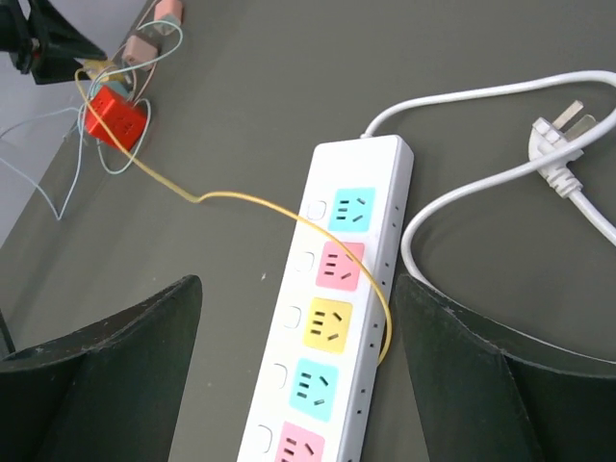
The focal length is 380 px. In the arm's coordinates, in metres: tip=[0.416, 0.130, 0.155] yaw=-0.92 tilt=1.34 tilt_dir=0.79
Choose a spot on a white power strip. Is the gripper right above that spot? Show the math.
White power strip: at (313, 390)
Spot straight below the gripper: (402, 337)
Error right in the picture ≈ -0.054 m
Error up in the picture ≈ -0.034 m
Picture right, in the arm's axes = (cos(yaw), sin(yaw)) = (cos(-0.92), sin(-0.92)) = (0.606, -0.796)
Picture up, in the arm's axes = (-sin(yaw), cos(yaw)) = (0.796, 0.606)
Move = error right × picture right + error up × picture up = -0.054 × (0.606, -0.796) + (-0.034) × (0.796, 0.606) = (-0.060, 0.022) m
Goal = tip + move = (0.416, 0.130) + (-0.060, 0.022) = (0.356, 0.152) m
Length of the move = √((-0.060)² + 0.022²) = 0.064 m
Lined up (within 0.02 m)? 0.064 ≥ 0.02, so no
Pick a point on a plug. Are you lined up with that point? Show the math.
Plug: at (549, 137)
Spot straight below the gripper: (402, 337)
Error right in the picture ≈ 0.111 m
Error up in the picture ≈ 0.103 m
Picture right, in the arm's axes = (cos(yaw), sin(yaw)) = (cos(-0.92), sin(-0.92)) = (0.606, -0.796)
Picture up, in the arm's axes = (-sin(yaw), cos(yaw)) = (0.796, 0.606)
Move = error right × picture right + error up × picture up = 0.111 × (0.606, -0.796) + 0.103 × (0.796, 0.606) = (0.149, -0.026) m
Goal = tip + move = (0.416, 0.130) + (0.149, -0.026) = (0.565, 0.104) m
Length of the move = √(0.149² + (-0.026)²) = 0.151 m
Lined up (within 0.02 m)? 0.151 ≥ 0.02, so no
